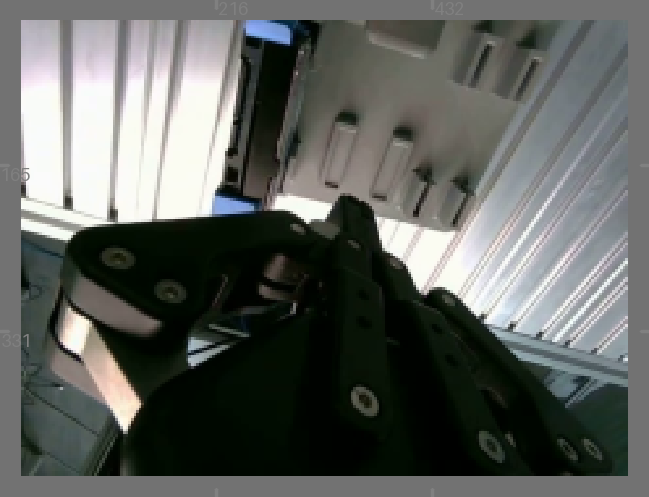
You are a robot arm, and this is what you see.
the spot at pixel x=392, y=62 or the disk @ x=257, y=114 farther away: spot at pixel x=392, y=62
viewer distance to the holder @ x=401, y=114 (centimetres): 29.3
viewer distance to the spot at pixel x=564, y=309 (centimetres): 40.9
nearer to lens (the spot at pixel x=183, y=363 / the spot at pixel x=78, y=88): spot at pixel x=183, y=363
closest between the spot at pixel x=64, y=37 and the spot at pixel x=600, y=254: spot at pixel x=64, y=37
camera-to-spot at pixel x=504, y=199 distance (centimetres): 33.8
